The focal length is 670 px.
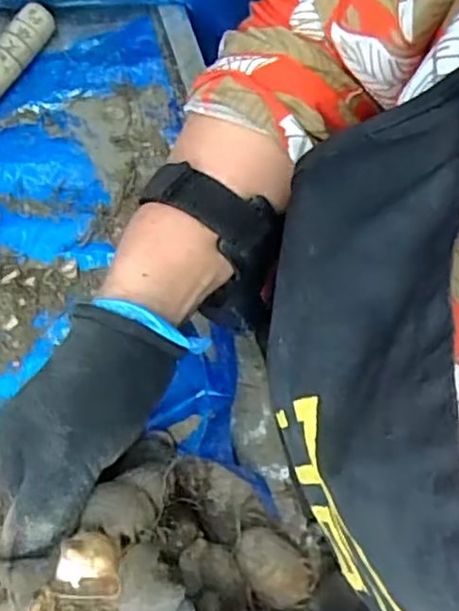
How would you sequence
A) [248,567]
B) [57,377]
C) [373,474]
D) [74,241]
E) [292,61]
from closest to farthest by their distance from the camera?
[373,474]
[57,377]
[292,61]
[248,567]
[74,241]

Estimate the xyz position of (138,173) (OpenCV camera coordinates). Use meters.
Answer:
(-0.066, -0.095, 0.478)

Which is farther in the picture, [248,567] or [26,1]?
[26,1]

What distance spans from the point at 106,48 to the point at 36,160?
10.1 cm

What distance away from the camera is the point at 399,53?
27.5 cm

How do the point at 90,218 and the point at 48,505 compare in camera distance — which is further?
the point at 90,218

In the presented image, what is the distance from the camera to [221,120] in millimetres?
313

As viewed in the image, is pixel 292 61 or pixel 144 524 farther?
pixel 292 61

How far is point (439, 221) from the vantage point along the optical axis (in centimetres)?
19.7

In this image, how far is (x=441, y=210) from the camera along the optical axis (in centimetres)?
19.7

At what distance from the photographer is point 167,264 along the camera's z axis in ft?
0.993

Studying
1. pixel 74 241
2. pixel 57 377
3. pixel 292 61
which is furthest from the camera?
pixel 74 241

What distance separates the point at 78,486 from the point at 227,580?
157 mm

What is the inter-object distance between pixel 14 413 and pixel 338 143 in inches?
6.89

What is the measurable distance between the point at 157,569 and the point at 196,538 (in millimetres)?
140

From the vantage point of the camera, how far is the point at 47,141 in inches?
18.90

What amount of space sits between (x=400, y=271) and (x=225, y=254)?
4.93 inches

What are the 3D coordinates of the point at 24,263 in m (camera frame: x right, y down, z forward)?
(-0.144, -0.030, 0.458)

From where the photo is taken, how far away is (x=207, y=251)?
31.2cm

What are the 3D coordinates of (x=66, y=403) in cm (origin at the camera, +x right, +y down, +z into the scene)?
(-6.8, 4.1, 27.4)

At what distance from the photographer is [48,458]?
0.267 m

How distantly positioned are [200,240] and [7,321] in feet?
0.662

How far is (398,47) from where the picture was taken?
0.896 feet
